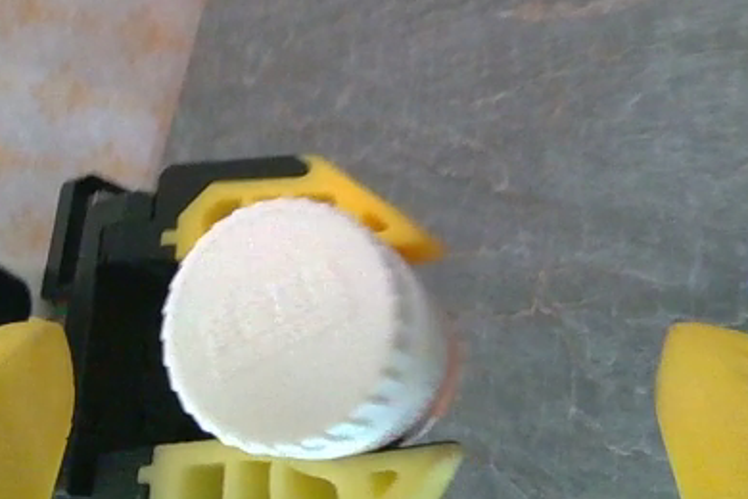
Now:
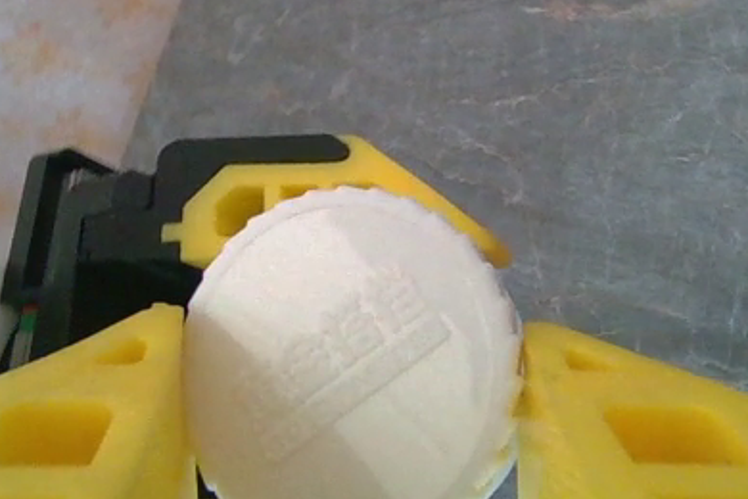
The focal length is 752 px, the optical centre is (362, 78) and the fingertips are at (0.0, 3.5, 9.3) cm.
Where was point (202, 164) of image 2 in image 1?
[192, 182]
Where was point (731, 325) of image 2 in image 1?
[692, 281]
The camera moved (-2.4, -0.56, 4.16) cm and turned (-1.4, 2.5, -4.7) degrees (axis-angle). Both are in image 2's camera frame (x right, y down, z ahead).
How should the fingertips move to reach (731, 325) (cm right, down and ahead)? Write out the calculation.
Match in image 1: (692, 281)
Lens distortion: small
Without the rotation = (692, 281) rotated by (1.4, -2.5, 4.7) degrees = (635, 282)
Disparity in x = 635 − 731 = -96 px
Pixels from centre = 635 − 362 = 273 px
Depth = (focal length × move right − pixels from centre × move ahead) / disparity = (752 × (-2.4) − 273 × 4.16) / (-96) = (-1804.8 − 1135.68) / (-96) = -2940.48 / (-96) = 30.6 cm
Right of the camera ≈ 15.2 cm
Down from the camera ≈ 10.2 cm
Offset = (right, down, depth) − fingertips = (15.2, 10.2, 30.6) − (0.0, 3.5, 9.3) = (15.2, 6.7, 21.3) cm
Between the fingers? no
